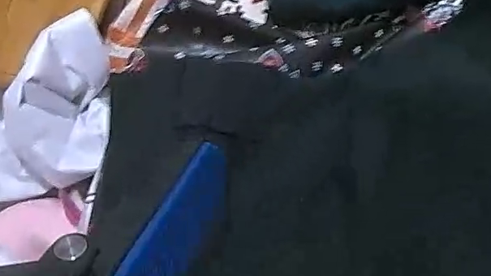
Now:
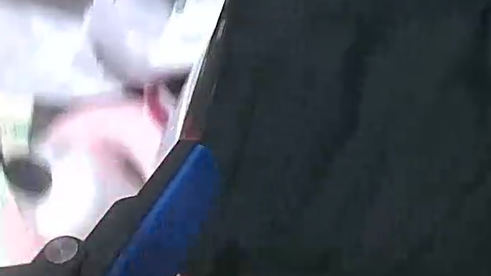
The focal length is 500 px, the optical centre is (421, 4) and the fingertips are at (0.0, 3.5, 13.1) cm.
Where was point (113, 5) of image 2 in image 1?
[20, 114]
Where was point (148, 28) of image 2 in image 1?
[56, 134]
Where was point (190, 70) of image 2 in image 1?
[93, 176]
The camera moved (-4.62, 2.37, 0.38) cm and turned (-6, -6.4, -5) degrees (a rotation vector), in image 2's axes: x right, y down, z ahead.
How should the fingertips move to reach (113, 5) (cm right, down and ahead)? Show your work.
Match in image 1: (20, 114)
Lens distortion: too large to triangulate
Depth ≈ 29.1 cm
Right of the camera ≈ -20.8 cm
Down from the camera ≈ 0.1 cm
Offset = (right, down, depth) - fingertips = (-20.8, 0.1, 29.1) - (0.0, 3.5, 13.1) = (-20.8, -3.4, 16.0) cm
Is that point where the fingertips would close? no
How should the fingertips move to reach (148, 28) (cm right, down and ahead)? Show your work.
Match in image 1: (56, 134)
Lens distortion: too large to triangulate
Depth ≈ 31.5 cm
Right of the camera ≈ -19.2 cm
Down from the camera ≈ 1.7 cm
Offset = (right, down, depth) - fingertips = (-19.2, 1.7, 31.5) - (0.0, 3.5, 13.1) = (-19.2, -1.8, 18.4) cm
Is that point where the fingertips would close? no
